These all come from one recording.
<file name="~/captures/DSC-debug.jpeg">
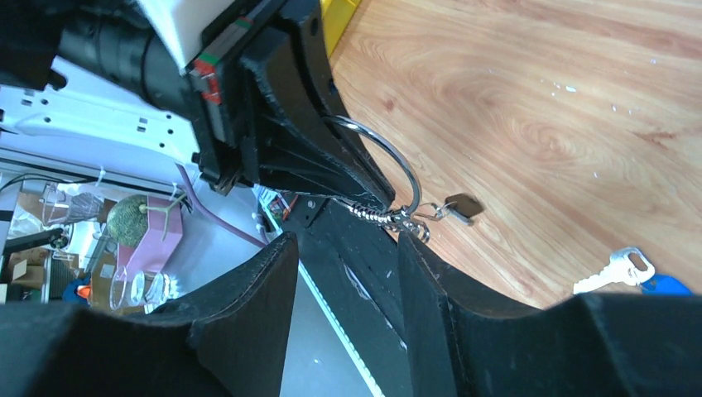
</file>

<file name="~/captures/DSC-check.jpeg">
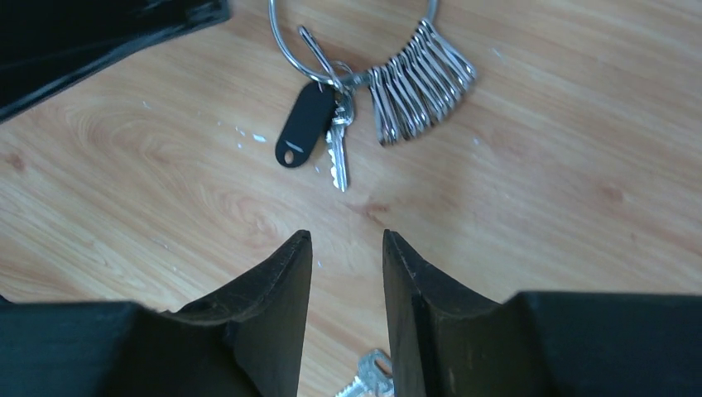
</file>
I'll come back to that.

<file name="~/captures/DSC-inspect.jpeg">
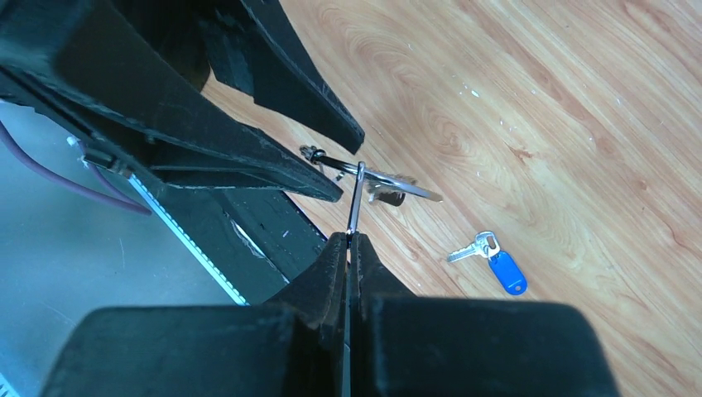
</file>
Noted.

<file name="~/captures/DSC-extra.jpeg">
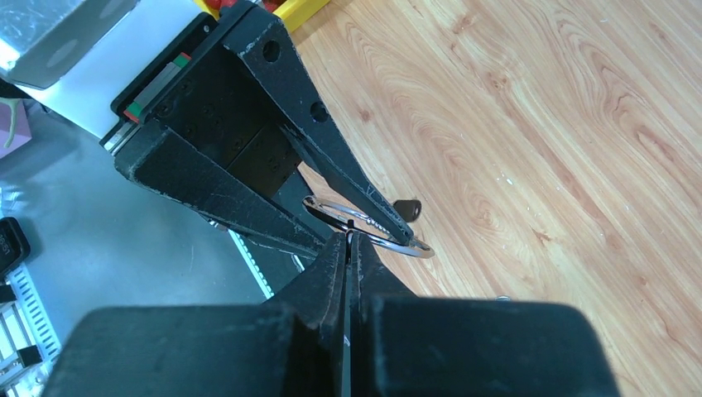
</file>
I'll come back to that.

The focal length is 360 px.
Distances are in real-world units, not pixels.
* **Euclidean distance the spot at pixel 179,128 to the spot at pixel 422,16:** 42.7 cm
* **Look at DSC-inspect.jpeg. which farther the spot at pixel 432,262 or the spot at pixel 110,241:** the spot at pixel 110,241
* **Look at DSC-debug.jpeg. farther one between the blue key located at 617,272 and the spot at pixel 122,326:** the blue key located at 617,272
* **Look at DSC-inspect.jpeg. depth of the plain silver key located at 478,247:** 35.8 cm
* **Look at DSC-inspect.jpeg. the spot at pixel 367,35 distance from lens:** 36.1 cm
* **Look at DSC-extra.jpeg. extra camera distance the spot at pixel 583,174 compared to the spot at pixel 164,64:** 28.6 cm
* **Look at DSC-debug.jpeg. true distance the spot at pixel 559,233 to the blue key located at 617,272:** 4.6 cm
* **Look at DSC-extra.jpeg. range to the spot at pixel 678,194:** 38.9 cm
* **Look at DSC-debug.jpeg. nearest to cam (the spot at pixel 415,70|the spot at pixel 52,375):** the spot at pixel 52,375
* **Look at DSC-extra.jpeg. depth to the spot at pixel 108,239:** 54.6 cm
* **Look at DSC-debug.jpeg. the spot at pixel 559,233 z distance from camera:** 28.4 cm
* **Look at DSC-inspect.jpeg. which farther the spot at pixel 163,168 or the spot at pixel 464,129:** the spot at pixel 464,129
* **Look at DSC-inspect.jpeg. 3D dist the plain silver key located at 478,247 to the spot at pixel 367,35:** 24.3 cm
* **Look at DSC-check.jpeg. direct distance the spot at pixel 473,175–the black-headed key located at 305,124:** 8.9 cm
